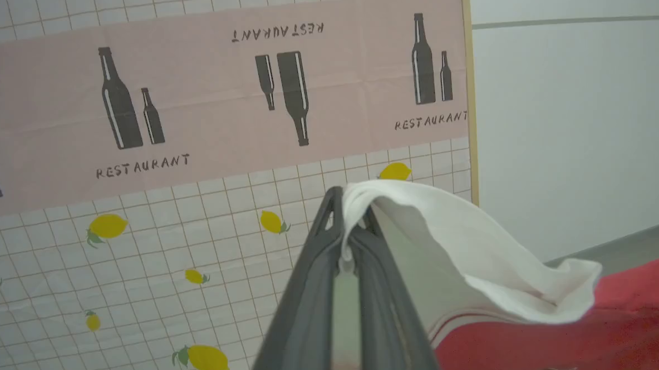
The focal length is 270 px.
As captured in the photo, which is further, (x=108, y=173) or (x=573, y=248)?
(x=573, y=248)

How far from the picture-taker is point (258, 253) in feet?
1.928

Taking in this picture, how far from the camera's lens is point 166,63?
0.482 m

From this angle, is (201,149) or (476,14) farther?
(476,14)

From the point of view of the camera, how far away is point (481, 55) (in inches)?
28.92

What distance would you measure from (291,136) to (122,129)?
1.023 ft

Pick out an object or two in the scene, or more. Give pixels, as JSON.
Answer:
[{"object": "white sleeve", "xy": [468, 246]}]

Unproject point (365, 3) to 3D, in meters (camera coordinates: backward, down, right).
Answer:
(-0.509, -0.354, 0.071)

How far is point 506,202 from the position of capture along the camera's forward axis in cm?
85.7

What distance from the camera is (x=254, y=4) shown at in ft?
1.580

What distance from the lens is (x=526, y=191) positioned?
2.823ft

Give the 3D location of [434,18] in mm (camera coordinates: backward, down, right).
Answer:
(-534, -342, 214)

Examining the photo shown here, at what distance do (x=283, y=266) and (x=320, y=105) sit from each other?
354mm

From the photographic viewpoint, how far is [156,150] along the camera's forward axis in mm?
513

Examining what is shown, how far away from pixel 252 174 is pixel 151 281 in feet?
1.031

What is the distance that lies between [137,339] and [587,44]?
1464 millimetres

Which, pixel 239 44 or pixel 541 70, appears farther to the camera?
pixel 541 70

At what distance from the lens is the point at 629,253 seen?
0.966m
